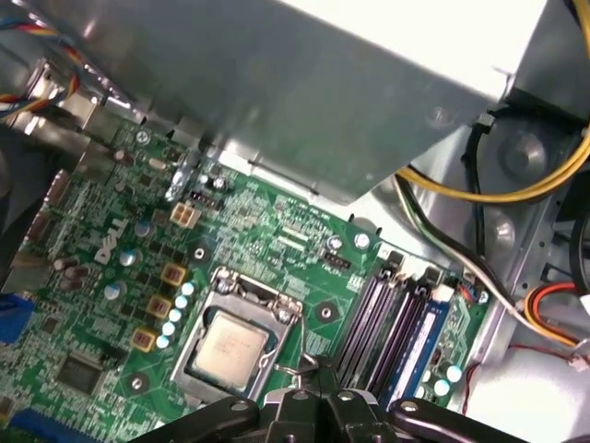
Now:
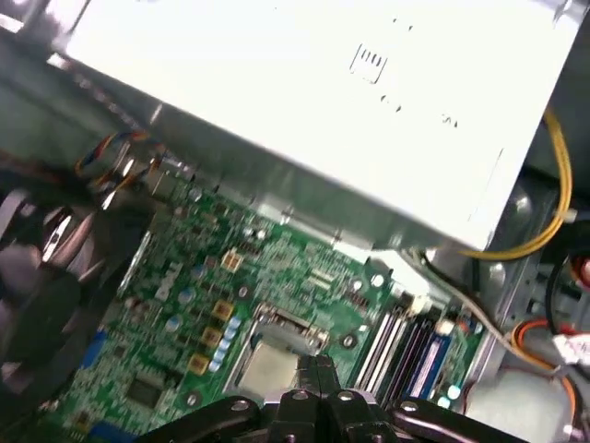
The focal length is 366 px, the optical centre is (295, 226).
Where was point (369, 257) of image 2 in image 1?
[352, 215]
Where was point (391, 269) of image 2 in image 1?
[379, 229]
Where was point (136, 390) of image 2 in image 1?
[70, 372]
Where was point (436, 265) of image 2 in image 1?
[433, 223]
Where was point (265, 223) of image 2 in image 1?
[226, 172]
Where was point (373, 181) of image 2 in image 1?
out of view
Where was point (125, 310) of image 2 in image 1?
[58, 275]
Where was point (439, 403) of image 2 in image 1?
[436, 390]
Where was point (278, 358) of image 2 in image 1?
[240, 333]
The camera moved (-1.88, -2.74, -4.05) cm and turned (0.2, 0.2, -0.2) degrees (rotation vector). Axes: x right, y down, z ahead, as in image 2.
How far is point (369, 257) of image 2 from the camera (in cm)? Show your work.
In image 1: (352, 215)
Lens distortion: small
Without the rotation = (352, 215) rotated by (-0.2, -0.2, 0.2) degrees = (351, 216)
Parallax in y = 216 - 257 = -41 px
Pixels from centre = 216 - 226 = -10 px
Depth = (focal length · move down - pixels from centre · move ahead) / parallax = (366 · (-2.74) - (-10) · (-4.05)) / (-41) = (-1002.84 - 40.5) / (-41) = -1043.34 / (-41) = 25.4 cm
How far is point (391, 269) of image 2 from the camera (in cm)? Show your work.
In image 1: (379, 229)
Lens distortion: small
Without the rotation = (379, 229) rotated by (-0.2, -0.2, 0.2) degrees = (378, 231)
Parallax in y = 231 - 269 = -38 px
Pixels from centre = 231 - 226 = 5 px
Depth = (focal length · move down - pixels from centre · move ahead) / parallax = (366 · (-2.74) - 5 · (-4.05)) / (-38) = (-1002.84 - (-20.25)) / (-38) = -982.59 / (-38) = 25.9 cm
